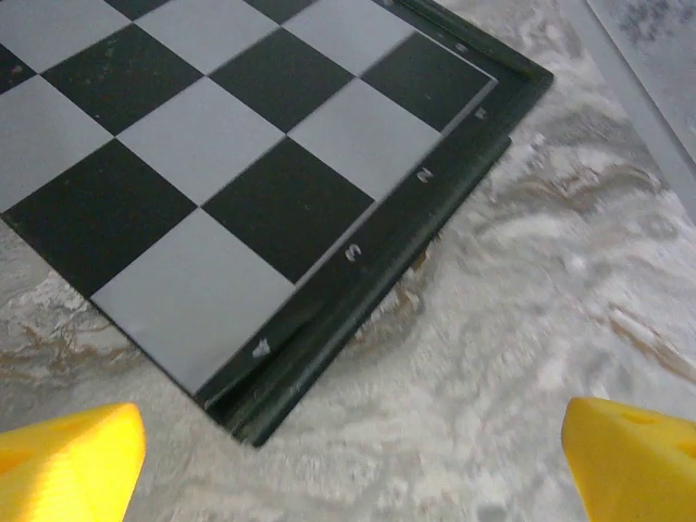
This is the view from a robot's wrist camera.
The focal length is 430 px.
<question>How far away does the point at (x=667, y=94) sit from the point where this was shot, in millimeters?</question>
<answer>300</answer>
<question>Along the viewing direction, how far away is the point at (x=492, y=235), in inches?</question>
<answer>7.4</answer>
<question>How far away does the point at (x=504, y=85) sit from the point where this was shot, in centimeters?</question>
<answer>16.9</answer>
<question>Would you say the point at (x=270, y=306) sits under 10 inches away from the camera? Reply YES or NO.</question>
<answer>YES.</answer>
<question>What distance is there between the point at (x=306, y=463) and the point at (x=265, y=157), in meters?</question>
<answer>0.103</answer>
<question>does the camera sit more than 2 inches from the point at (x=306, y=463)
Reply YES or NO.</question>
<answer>YES.</answer>
